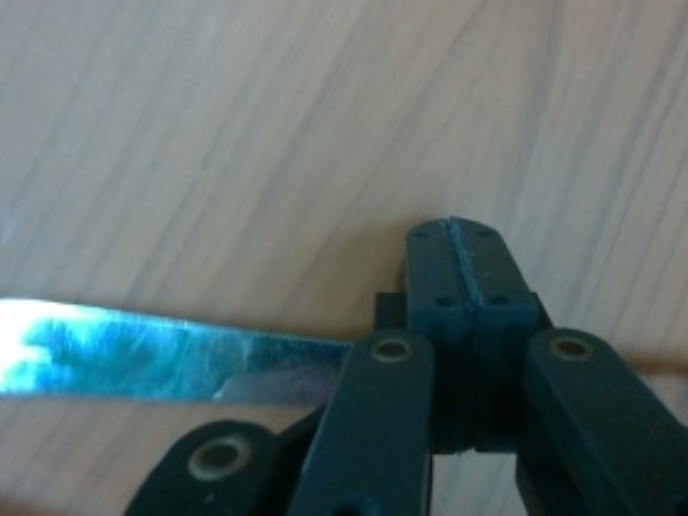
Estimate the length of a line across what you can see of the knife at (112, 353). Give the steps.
Actual size ≈ 1.9 cm
Edges: (110, 396), (115, 310)
Size in the image = √((115 - 110)² + (396 - 310)²) = 86 px
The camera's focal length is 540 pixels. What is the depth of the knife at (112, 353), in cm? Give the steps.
Distance from the camera = focal length · actual size / size in the image = 540 · 1.9 / 86 = 11.9 cm
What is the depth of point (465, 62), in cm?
12.1
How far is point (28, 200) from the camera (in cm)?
10.8
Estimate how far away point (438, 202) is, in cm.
12.3
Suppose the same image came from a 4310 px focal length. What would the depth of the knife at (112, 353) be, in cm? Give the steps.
Distance from the camera = focal length · actual size / size in the image = 4310 · 1.9 / 86 = 95.2 cm
